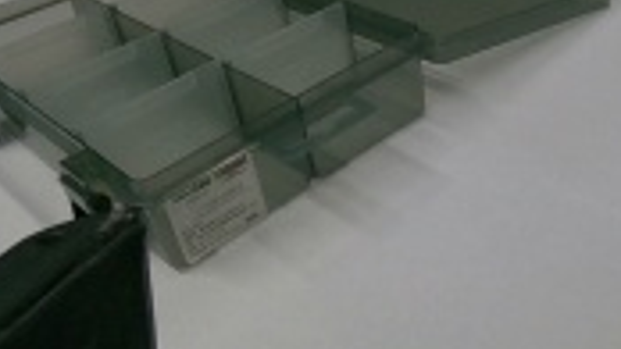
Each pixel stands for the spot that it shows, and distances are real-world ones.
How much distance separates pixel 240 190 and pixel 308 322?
57 mm

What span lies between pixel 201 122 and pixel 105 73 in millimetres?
52

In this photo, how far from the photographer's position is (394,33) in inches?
12.95

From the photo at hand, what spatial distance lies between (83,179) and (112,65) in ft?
0.249

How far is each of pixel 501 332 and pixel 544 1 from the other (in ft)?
0.748

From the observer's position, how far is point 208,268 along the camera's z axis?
284 mm

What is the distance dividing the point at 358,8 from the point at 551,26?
110mm

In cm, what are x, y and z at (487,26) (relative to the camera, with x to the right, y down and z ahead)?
(8.3, -7.0, 35.7)

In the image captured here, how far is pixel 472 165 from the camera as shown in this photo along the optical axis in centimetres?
30.3

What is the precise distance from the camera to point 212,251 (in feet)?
0.948

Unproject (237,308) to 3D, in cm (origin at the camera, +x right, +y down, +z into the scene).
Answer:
(-2.3, 4.4, 26.6)

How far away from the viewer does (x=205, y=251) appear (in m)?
0.287

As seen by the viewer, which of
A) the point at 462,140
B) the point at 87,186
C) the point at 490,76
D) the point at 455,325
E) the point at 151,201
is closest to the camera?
the point at 455,325

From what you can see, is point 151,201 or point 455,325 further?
point 151,201

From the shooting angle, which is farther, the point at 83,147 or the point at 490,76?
the point at 490,76

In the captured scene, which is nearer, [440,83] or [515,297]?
[515,297]

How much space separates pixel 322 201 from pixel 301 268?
36 millimetres

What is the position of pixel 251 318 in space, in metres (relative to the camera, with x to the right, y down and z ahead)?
(-0.018, 0.047, 0.260)

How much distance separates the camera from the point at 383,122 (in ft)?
1.054

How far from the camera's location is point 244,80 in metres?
0.313

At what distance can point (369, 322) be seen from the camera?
24.8cm

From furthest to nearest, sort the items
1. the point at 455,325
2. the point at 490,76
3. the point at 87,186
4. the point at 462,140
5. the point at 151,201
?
1. the point at 490,76
2. the point at 462,140
3. the point at 87,186
4. the point at 151,201
5. the point at 455,325

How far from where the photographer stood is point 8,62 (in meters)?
0.368
